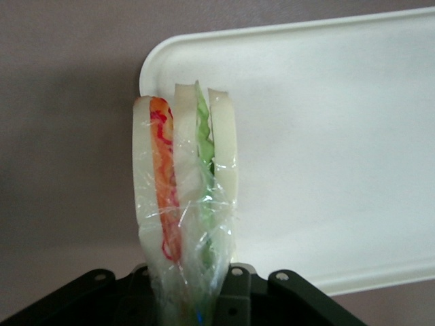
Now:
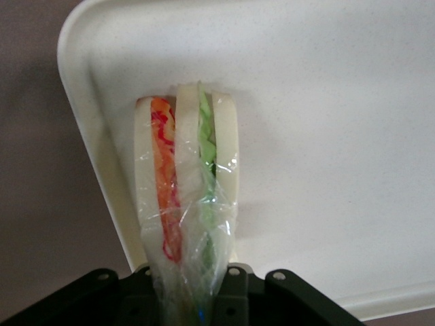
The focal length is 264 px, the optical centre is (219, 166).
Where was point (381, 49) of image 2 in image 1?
[368, 74]
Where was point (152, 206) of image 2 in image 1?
moved
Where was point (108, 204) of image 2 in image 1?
hidden
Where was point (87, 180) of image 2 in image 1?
hidden
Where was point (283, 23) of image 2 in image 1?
[297, 55]
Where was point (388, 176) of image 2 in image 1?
[374, 170]
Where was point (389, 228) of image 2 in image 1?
[375, 212]
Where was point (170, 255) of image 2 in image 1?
moved
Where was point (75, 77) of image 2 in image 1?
[148, 90]
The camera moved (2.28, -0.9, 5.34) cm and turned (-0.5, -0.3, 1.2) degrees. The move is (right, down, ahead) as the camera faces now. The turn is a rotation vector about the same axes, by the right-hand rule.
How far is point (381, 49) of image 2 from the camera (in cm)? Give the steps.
Same point in image 1: (368, 74)
Lens distortion: small
With the camera's turn undone = (368, 74) rotated by (0.5, 0.3, -1.2) degrees = (368, 68)
Disparity in y = 68 - 49 = 19 px
Pixels from centre = 68 - 166 = -98 px
Depth = (focal length × move down - pixels from centre × move ahead) / disparity = (264 × (-0.9) - (-98) × 5.34) / 19 = (-237.6 - (-523.32)) / 19 = 285.72 / 19 = 15.0 cm
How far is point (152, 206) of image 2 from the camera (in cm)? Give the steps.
Same point in image 1: it moved, so can't triangulate
Depth ≈ 10.8 cm
